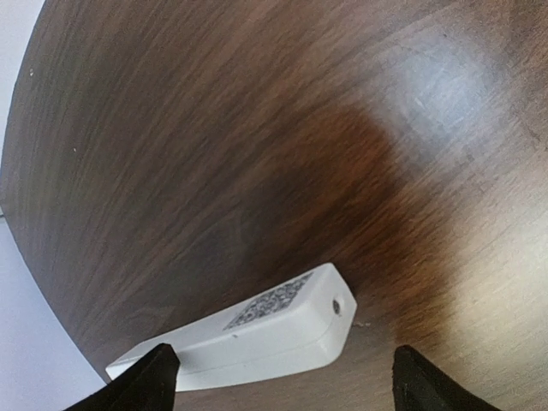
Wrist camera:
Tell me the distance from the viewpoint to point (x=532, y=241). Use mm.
About 72 mm from the camera.
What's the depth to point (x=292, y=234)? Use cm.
10.4 cm or so.
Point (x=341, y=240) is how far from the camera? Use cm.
9.8 cm from the camera.
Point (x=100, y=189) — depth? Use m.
It's 0.140 m away.
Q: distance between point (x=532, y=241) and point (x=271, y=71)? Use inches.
~4.2 in
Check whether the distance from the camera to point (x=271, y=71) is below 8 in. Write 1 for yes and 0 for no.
1
